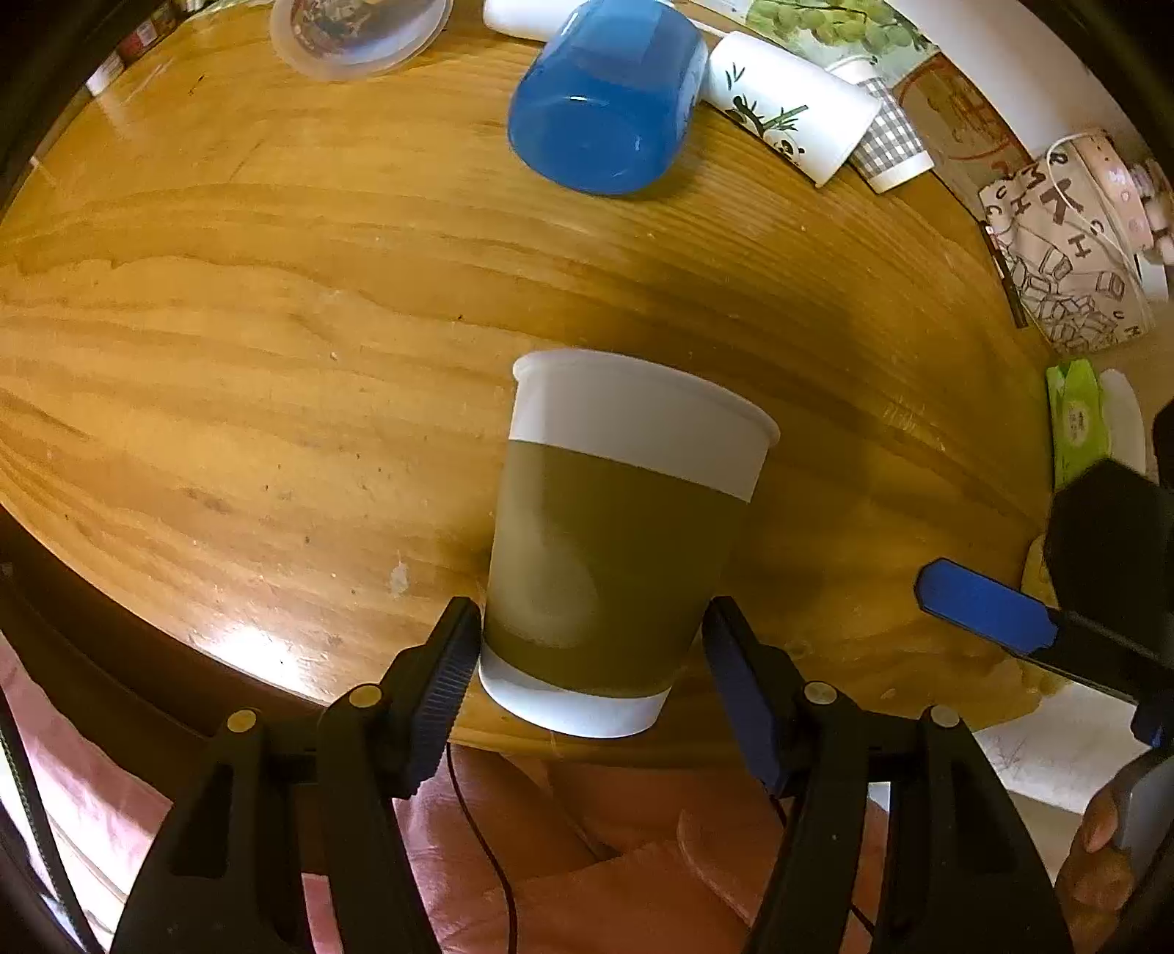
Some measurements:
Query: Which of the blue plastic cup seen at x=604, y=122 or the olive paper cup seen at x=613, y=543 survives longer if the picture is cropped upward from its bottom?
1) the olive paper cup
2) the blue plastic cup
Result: 2)
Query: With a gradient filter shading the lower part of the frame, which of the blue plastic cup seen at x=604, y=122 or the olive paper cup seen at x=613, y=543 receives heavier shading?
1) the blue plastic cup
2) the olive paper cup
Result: 2)
